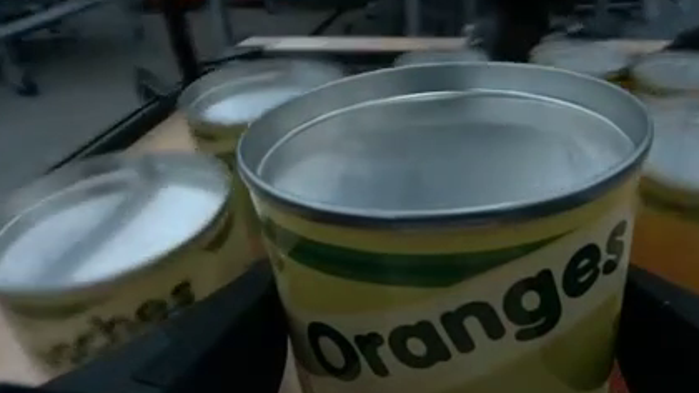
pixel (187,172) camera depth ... 17.0 cm
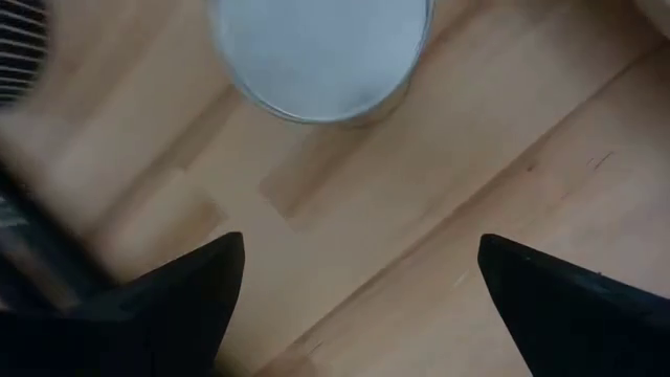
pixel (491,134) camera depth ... 18.3 cm
